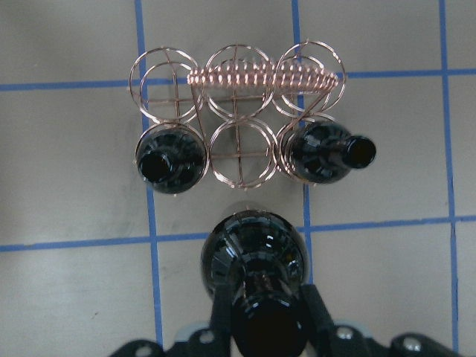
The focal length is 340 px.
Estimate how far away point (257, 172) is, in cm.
52.9
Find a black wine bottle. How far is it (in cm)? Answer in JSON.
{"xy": [171, 156], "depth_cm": 27.7}
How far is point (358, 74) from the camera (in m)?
0.536
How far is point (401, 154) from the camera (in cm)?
54.5
